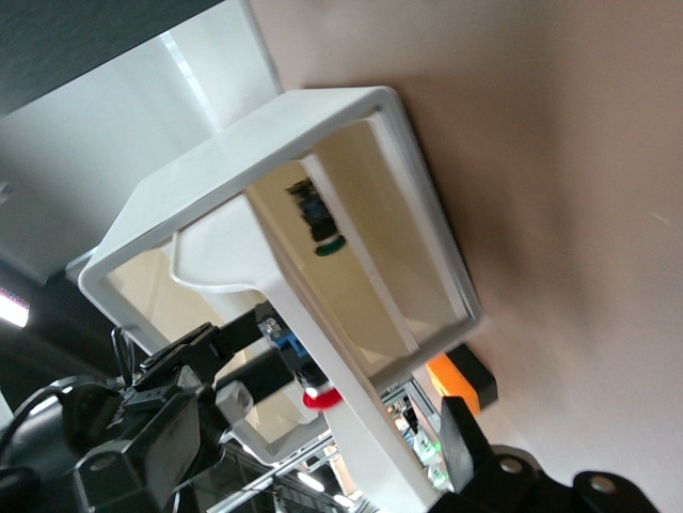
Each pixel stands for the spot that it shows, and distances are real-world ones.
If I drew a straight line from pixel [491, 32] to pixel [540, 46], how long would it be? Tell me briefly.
3.4 cm or so.
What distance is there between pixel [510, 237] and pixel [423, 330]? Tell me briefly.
Approximately 19.3 cm.
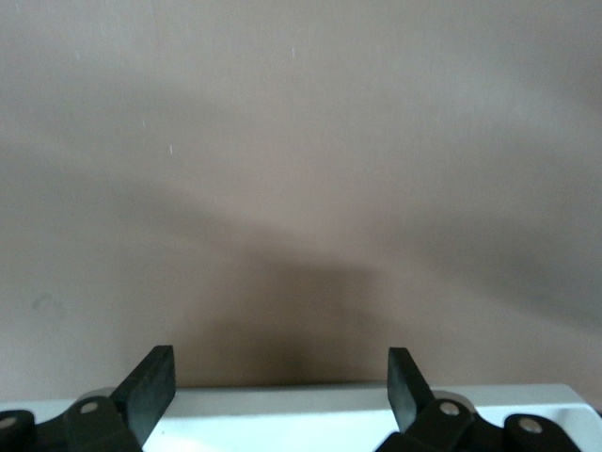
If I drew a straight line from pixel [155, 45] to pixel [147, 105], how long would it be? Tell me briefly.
4.0 cm or so.
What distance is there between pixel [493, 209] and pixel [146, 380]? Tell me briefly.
Approximately 26.3 cm.
